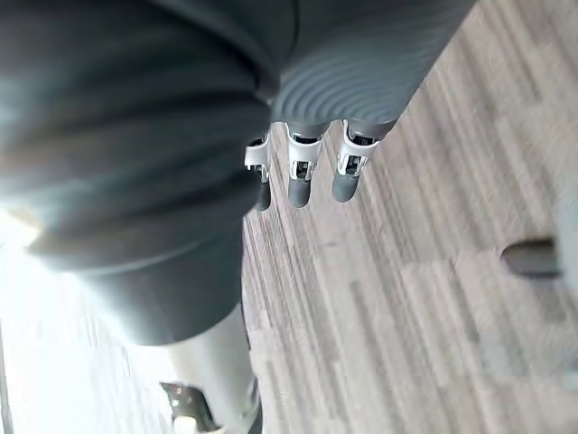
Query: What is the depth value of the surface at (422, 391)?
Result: Approximately 53.4 centimeters
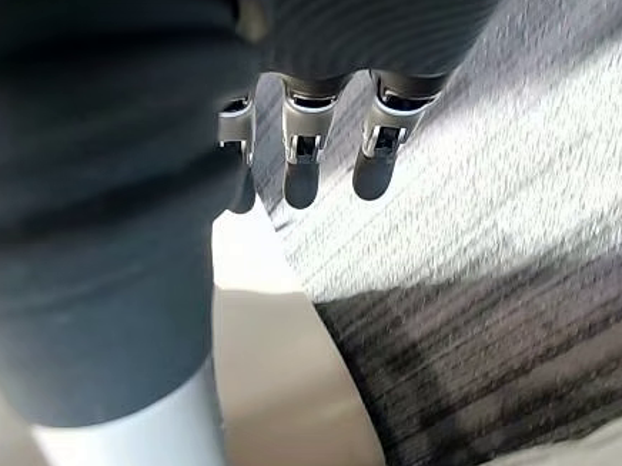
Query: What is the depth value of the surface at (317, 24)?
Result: Approximately 7.5 centimeters
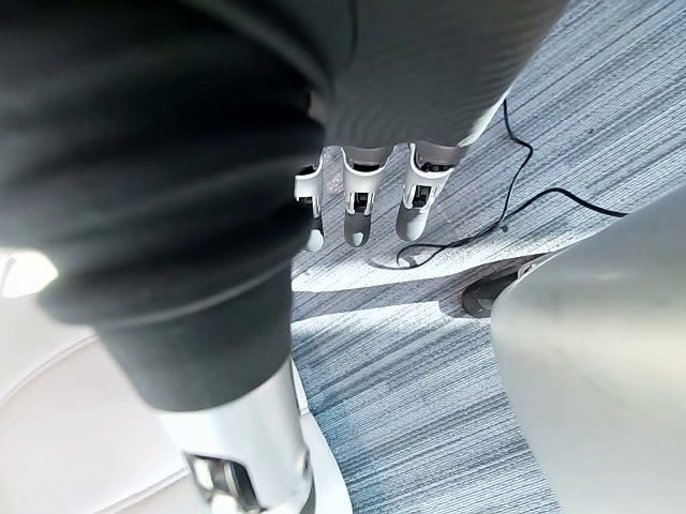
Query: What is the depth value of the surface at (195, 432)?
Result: Approximately 6.5 centimeters
